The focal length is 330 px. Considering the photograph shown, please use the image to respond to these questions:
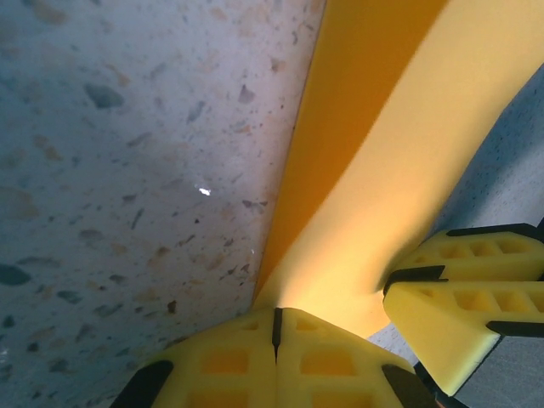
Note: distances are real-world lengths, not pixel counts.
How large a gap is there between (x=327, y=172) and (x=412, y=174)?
0.145ft

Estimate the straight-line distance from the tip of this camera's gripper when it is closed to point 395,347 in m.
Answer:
0.180

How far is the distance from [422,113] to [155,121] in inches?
2.63

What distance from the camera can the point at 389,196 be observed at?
9.7 centimetres

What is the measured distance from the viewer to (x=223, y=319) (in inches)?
3.13

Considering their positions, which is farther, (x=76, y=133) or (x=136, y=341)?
(x=136, y=341)

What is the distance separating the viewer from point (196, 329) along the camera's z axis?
7.5cm

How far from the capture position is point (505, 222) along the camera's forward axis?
0.279m

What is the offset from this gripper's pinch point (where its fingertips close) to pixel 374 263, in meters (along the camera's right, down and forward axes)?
(0.036, -0.013, 0.026)

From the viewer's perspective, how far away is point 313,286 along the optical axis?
3.80 inches

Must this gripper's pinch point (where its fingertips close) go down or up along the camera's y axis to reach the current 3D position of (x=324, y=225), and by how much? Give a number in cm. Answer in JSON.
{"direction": "up", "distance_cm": 2.9}

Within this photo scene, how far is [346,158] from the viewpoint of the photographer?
0.069 meters

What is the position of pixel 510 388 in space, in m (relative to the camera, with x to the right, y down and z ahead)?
(0.082, 0.063, 0.112)

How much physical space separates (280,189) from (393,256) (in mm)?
80

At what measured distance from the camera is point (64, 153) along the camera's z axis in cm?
4.0

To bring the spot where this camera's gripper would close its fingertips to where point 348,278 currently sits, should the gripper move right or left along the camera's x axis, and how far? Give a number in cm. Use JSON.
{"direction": "right", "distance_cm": 2.5}

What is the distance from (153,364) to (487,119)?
0.435ft

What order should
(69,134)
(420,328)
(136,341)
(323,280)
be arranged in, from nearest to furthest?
(69,134) → (136,341) → (323,280) → (420,328)

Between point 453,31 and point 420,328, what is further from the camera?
point 420,328

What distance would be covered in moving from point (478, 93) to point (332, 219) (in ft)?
0.216

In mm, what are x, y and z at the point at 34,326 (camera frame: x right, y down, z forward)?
(-35, 18, 49)

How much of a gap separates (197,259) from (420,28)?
0.202ft

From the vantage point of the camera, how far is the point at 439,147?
0.103m

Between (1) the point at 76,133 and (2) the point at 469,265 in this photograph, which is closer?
(1) the point at 76,133

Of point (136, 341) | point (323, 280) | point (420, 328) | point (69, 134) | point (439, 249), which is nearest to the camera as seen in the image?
point (69, 134)

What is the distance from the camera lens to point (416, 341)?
127 millimetres

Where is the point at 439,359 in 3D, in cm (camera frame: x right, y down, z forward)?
(6.1, 5.7, 12.0)
